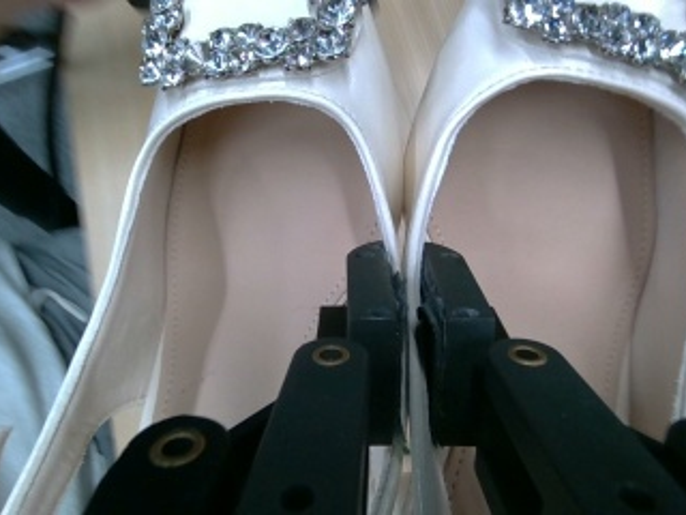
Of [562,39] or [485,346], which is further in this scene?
[562,39]

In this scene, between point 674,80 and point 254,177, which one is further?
point 254,177

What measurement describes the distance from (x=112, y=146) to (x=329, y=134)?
11.07 inches

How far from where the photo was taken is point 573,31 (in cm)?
9.8

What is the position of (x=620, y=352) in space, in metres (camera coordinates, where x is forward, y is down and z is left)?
(0.140, 0.030, -0.087)

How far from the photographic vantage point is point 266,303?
17.0 cm

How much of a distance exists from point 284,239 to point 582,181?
101 mm

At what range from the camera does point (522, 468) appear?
0.063 metres

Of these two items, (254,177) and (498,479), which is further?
(254,177)

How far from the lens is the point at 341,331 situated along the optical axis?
8.7 cm

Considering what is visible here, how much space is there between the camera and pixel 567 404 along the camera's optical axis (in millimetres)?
60

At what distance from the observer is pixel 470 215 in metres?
0.152

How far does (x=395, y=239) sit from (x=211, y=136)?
0.298ft

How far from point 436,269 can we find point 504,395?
34 millimetres

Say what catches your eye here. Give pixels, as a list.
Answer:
- shoes [386,116]

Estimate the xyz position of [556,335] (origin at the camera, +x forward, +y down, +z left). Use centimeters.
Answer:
(14.9, 2.6, -7.0)

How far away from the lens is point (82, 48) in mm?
403

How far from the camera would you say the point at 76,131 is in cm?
38.5
